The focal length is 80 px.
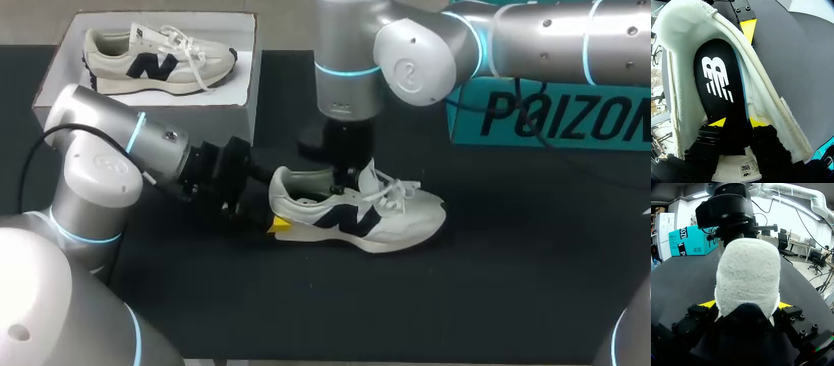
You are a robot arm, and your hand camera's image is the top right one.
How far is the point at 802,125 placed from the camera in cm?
11.3

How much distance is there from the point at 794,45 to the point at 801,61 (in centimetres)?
2.9

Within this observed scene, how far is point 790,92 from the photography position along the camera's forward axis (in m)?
0.112

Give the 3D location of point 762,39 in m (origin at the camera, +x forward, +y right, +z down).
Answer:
(0.109, 0.034, -0.084)

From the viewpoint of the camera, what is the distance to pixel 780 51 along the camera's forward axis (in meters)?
0.107

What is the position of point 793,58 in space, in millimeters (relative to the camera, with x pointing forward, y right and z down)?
(105, 84, -53)

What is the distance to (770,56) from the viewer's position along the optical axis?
0.111 meters

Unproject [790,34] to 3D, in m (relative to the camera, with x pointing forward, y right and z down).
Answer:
(0.098, 0.089, -0.101)

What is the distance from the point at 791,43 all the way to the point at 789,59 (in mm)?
32

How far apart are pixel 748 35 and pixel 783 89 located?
92 millimetres

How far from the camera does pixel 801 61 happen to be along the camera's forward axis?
0.102 metres

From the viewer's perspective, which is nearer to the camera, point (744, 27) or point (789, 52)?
point (744, 27)

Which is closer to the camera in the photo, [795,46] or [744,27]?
[744,27]

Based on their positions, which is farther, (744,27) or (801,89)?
(801,89)

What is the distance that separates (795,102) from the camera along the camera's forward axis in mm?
112

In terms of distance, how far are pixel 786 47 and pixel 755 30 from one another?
0.061 meters

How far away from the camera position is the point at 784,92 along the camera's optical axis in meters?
0.114

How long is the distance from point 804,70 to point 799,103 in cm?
5.6

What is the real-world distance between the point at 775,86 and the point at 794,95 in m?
0.038

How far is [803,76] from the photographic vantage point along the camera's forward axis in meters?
0.105

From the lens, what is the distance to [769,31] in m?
0.105
